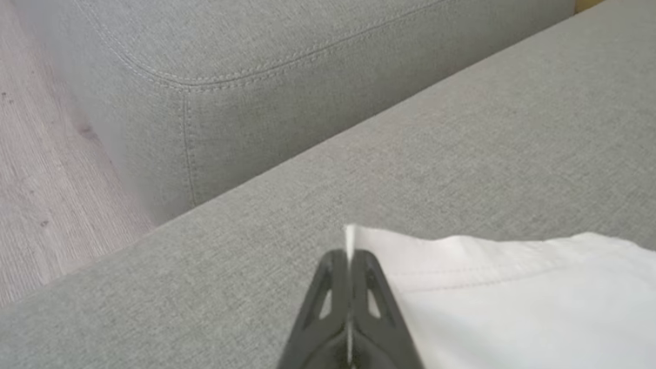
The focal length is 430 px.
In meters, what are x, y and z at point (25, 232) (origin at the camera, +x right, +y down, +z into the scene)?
(-0.449, 0.072, 0.636)

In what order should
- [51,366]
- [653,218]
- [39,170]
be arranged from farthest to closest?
1. [39,170]
2. [653,218]
3. [51,366]

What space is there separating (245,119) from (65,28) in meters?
0.218

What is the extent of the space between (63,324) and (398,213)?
0.155 metres

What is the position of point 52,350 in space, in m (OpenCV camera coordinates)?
(-0.110, 0.066, 0.166)

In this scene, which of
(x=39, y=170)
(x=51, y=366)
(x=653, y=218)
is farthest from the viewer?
(x=39, y=170)

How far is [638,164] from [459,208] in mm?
104

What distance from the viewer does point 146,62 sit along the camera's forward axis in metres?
0.347

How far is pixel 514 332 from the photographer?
5.70 inches

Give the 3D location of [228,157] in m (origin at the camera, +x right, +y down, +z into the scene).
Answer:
(-0.079, -0.021, 0.348)

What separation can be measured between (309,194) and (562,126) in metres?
0.151

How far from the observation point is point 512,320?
0.485ft

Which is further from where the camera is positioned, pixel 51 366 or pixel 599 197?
pixel 599 197

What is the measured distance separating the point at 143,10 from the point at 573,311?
380mm

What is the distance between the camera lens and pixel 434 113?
27.3 centimetres

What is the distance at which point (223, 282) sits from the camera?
184 mm

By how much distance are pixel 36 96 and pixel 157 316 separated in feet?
2.778

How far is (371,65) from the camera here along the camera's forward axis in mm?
386

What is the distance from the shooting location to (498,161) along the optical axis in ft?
0.740

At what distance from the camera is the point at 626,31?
32.9 cm

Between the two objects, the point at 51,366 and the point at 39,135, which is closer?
the point at 51,366

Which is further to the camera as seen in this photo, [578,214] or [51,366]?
[578,214]

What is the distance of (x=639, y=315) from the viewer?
14.8 centimetres
